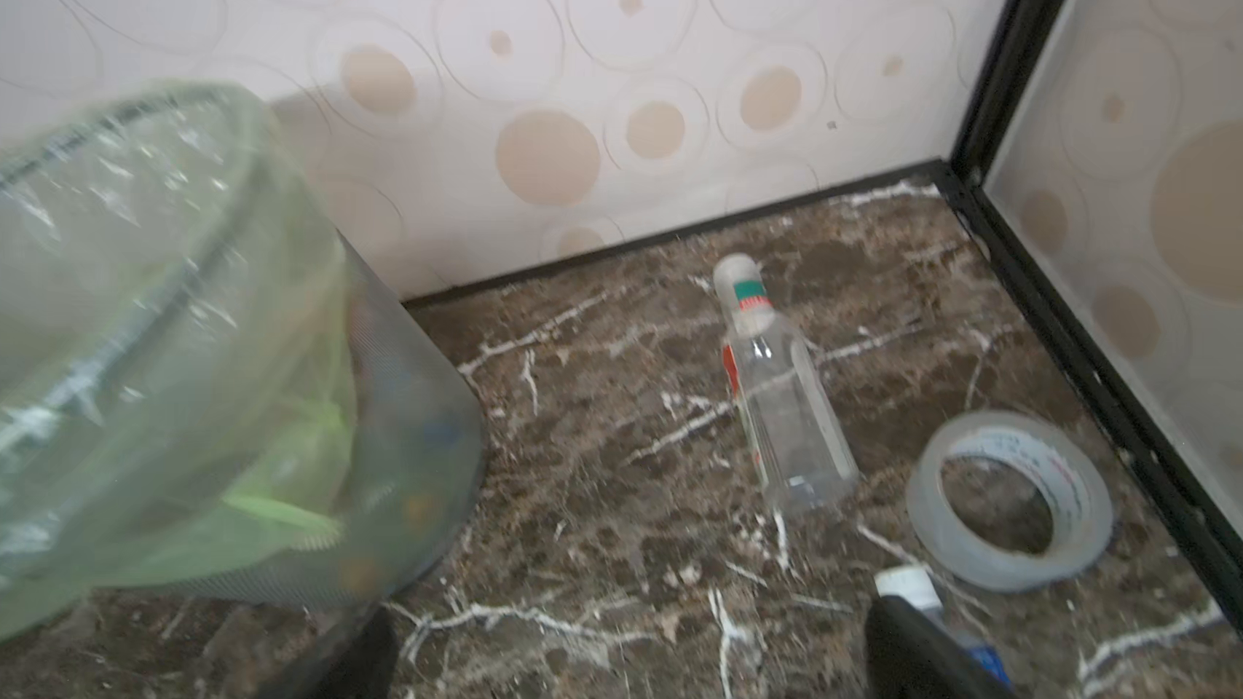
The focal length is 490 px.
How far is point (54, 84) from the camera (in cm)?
38.9
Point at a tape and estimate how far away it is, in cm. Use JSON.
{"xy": [1011, 439], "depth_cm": 32.1}
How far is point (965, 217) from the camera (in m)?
0.47
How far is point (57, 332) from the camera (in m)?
0.33
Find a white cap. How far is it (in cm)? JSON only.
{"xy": [914, 579], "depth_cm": 28.5}
